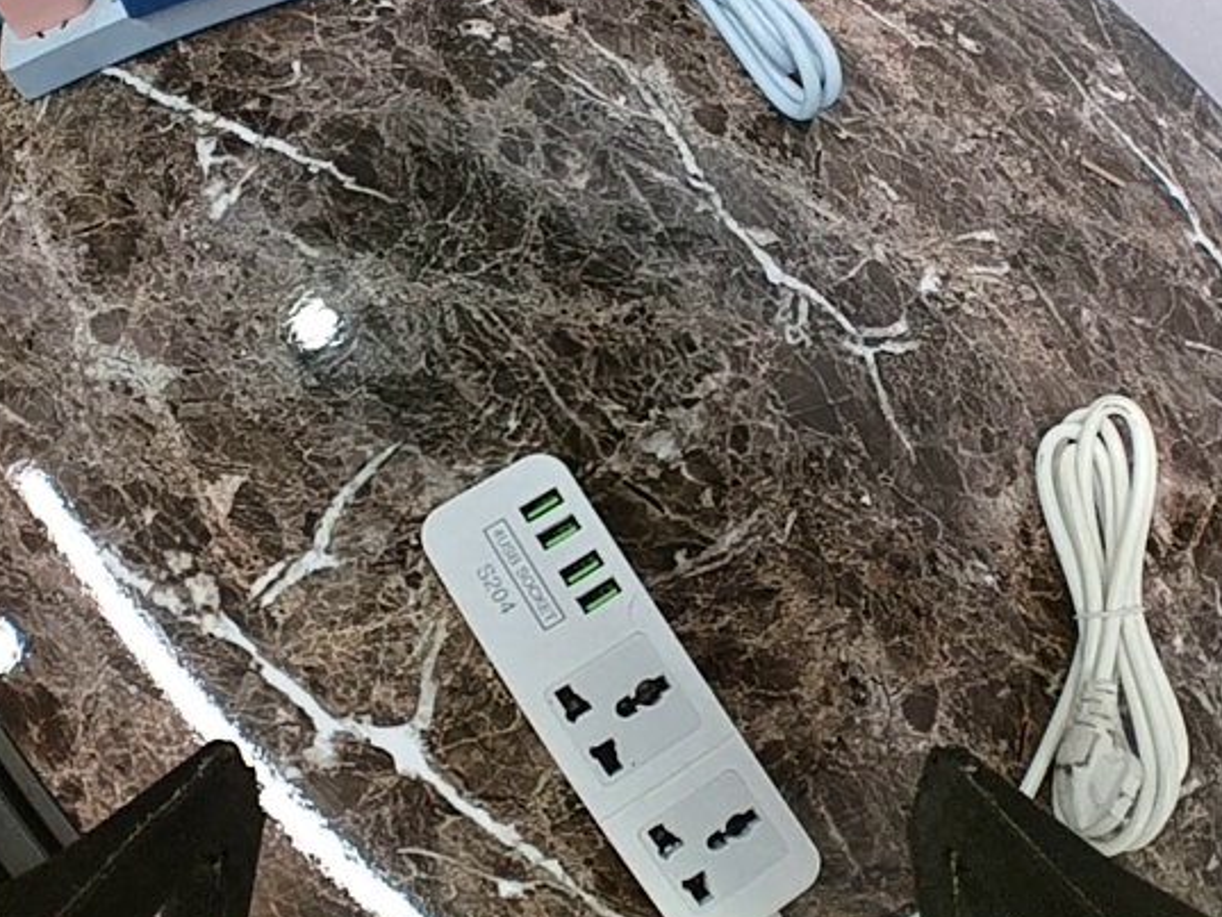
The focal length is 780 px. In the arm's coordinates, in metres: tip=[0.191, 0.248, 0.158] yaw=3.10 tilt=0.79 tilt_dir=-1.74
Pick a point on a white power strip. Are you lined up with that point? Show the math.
White power strip: pixel (620, 711)
Where the gripper would land, going straight down: (539, 729)
Offset right in the image ≈ 0.023 m
Offset up in the image ≈ 0.005 m
Image right, in the arm's axes = (cos(yaw), sin(yaw)) = (cos(3.10), sin(3.10)) = (-0.999, 0.042)
Image up, in the arm's axes = (-sin(yaw), cos(yaw)) = (-0.042, -0.999)
Move = offset right * image right + offset up * image up = 0.023 * (-0.999, 0.042) + 0.005 * (-0.042, -0.999) = (-0.023, -0.004) m
New position = tip + move = (0.191, 0.248) + (-0.023, -0.004) = (0.168, 0.244) m
Length of the move = sqrt((-0.023)^2 + (-0.004)^2) = 0.023 m
Lined up (within 0.02 m)? 0.023 >= 0.02, so no
